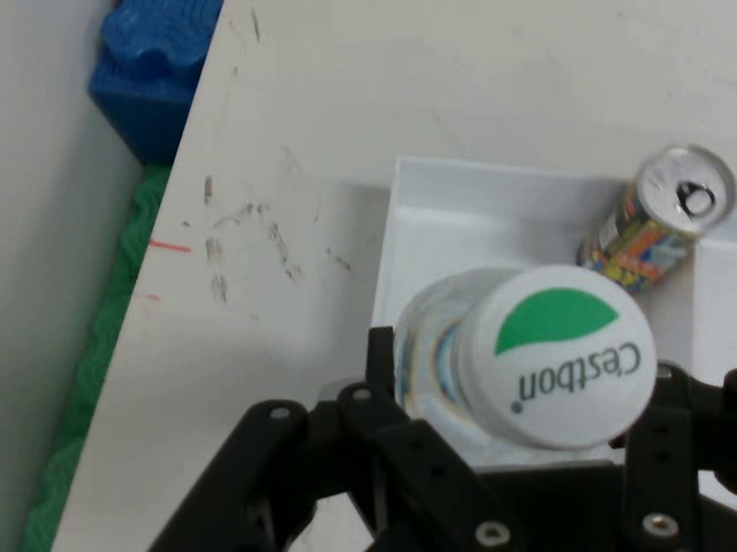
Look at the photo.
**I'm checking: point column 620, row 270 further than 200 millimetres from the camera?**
yes

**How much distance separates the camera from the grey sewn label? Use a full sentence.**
I don't see any grey sewn label in this image.

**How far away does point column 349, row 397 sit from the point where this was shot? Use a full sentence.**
Along the camera's viewing axis, point column 349, row 397 is 142 millimetres out.

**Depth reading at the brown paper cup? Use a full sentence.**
The camera can't see the brown paper cup from here.

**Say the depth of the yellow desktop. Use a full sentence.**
I can't find the yellow desktop in this picture.

